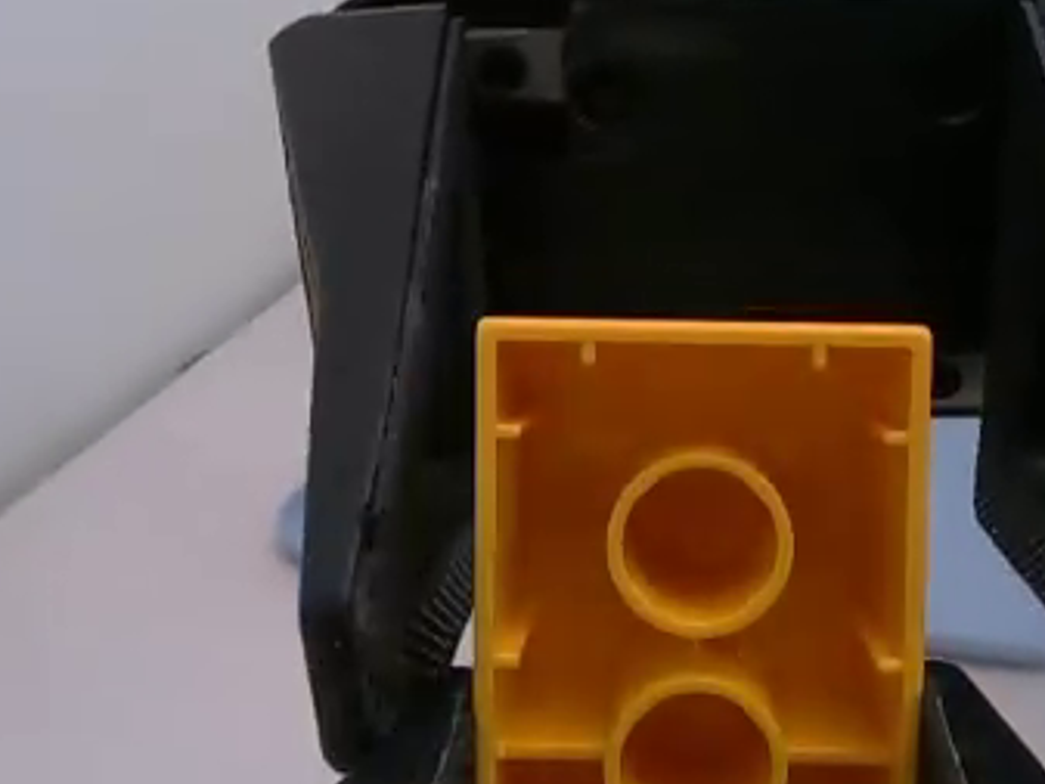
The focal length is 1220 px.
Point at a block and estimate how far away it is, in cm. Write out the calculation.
Pixel: (699, 673)
Opposite edges: (478, 673), (921, 678)
Size in the image = √((921 − 478)² + (678 − 673)²) = 443 px
Actual size ≈ 3.0 cm
Distance from the camera = focal length × actual size ÷ size in the image = 1220 × 3.0 ÷ 443 = 8.3 cm
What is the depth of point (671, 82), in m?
0.140
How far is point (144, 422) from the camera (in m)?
0.691
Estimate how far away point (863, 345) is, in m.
0.082
